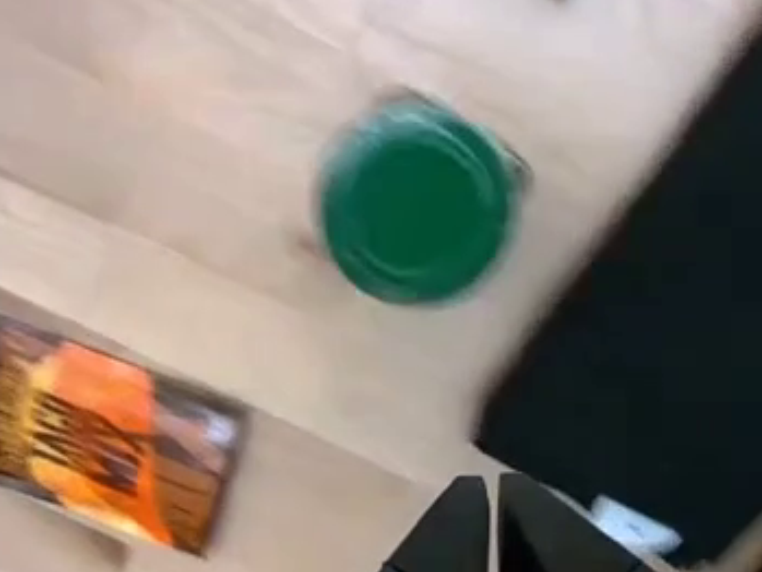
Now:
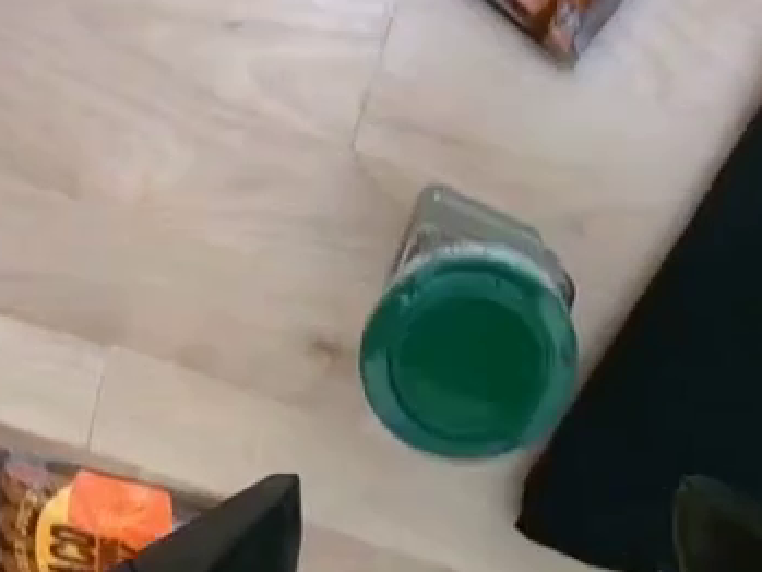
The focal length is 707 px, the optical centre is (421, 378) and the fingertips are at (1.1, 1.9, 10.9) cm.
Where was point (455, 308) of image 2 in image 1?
[404, 153]
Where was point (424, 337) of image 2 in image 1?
[377, 180]
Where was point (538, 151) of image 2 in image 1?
[527, 75]
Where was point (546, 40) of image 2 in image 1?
out of view
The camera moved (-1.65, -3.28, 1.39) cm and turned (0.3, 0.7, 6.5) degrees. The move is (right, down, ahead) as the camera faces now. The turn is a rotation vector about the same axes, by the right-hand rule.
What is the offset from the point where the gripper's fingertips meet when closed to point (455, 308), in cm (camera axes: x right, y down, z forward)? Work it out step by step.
Match in image 1: (404, 153)
Lens distortion: small
With the camera's turn undone = (404, 153) rotated by (-0.3, -0.7, -6.5) degrees = (370, 161)
Parallax in y = 161 − 308 = -147 px
Pixels from centre = 161 − 378 = -217 px
Depth = (focal length × move down − pixels from centre × move ahead) ÷ parallax = (707 × (-3.28) − (-217) × 1.39) ÷ (-147) = (-2318.96 − (-301.63)) ÷ (-147) = -2017.33 ÷ (-147) = 13.7 cm
Right of the camera = (x − centre x) × depth ÷ focal length = (455 − 421) × 13.7 ÷ 707 = 0.7 cm
Down from the camera = (y − centre y) × depth ÷ focal length = (308 − 378) × 13.7 ÷ 707 = -1.4 cm
From the fingertips = (right, down, depth) − fingertips = (0.7, -1.4, 13.7) − (1.1, 1.9, 10.9) = (-0.4, -3.3, 2.8) cm
Between the fingers? no
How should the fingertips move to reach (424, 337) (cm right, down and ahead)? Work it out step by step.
Match in image 1: (377, 180)
Lens distortion: small
With the camera's turn undone = (377, 180) rotated by (-0.3, -0.7, -6.5) degrees = (346, 191)
Parallax in y = 191 − 337 = -146 px
Pixels from centre = 191 − 378 = -187 px
Depth = (focal length × move down − pixels from centre × move ahead) ÷ parallax = (707 × (-3.28) − (-187) × 1.39) ÷ (-146) = (-2318.96 − (-259.93)) ÷ (-146) = -2059.03 ÷ (-146) = 14.1 cm
Right of the camera = (x − centre x) × depth ÷ focal length = (424 − 421) × 14.1 ÷ 707 = 0.1 cm
Down from the camera = (y − centre y) × depth ÷ focal length = (337 − 378) × 14.1 ÷ 707 = -0.8 cm
From the fingertips = (right, down, depth) − fingertips = (0.1, -0.8, 14.1) − (1.1, 1.9, 10.9) = (-1.0, -2.7, 3.2) cm
Between the fingers? no
